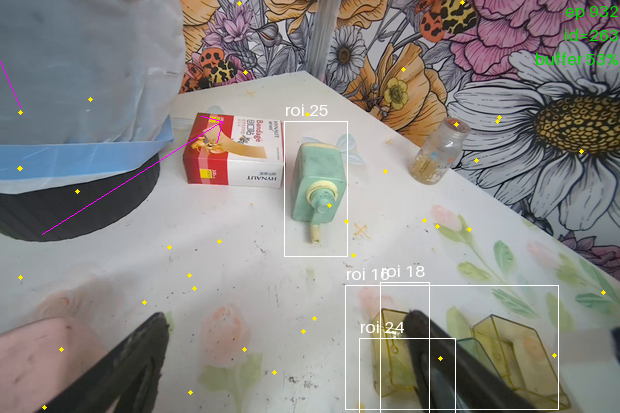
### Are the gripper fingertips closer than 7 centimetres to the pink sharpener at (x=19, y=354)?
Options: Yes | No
No

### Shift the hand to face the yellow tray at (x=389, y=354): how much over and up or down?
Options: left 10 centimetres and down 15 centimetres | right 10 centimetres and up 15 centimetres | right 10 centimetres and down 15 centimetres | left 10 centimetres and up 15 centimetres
right 10 centimetres and down 15 centimetres

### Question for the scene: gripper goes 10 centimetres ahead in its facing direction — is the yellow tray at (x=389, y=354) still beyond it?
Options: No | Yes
No

